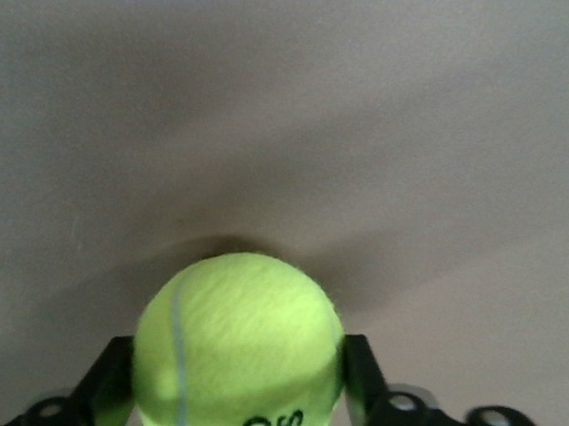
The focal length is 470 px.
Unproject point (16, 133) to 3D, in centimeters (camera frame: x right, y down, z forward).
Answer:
(-8.2, -2.4, 13.9)

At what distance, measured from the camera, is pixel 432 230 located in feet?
0.598

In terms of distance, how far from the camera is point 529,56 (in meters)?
0.157

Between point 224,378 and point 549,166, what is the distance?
0.464 ft

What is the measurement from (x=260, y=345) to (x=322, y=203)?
0.199 ft

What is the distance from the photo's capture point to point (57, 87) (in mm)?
135

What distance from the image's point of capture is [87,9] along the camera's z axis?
127 mm

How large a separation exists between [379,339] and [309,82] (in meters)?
0.115

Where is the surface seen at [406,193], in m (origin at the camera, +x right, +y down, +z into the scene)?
(0.044, -0.007, 0.173)

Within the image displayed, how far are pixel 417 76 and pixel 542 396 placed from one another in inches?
7.14

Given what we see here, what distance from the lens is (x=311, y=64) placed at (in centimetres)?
14.5

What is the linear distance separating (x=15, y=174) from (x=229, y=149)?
6.8 centimetres

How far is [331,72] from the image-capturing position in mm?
148

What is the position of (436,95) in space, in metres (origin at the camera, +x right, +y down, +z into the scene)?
(0.051, -0.040, 0.157)

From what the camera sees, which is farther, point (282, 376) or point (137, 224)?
point (137, 224)

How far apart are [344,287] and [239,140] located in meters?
0.074

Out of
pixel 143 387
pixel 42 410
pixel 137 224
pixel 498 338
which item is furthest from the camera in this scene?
pixel 498 338

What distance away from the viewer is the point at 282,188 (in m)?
0.163

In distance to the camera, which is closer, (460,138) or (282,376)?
(282,376)

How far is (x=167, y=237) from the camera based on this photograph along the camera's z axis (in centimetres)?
16.4

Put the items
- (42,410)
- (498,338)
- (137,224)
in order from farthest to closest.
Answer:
(498,338), (137,224), (42,410)

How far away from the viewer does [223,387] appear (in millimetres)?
123

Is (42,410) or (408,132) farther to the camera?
(408,132)
